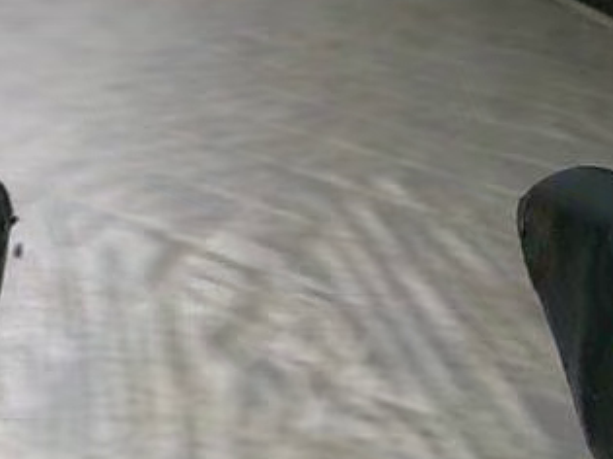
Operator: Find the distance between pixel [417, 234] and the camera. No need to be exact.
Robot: 837 millimeters
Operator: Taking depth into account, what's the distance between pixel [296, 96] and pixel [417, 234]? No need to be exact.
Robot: 332 millimeters
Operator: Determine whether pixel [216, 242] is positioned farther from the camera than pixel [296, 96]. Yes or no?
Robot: No
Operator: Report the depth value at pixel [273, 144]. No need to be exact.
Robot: 959 millimeters
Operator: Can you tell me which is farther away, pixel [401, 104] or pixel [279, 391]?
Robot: Pixel [401, 104]
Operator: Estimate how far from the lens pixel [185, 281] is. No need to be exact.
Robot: 731 millimeters
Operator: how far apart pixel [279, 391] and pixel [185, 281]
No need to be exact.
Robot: 151 millimeters
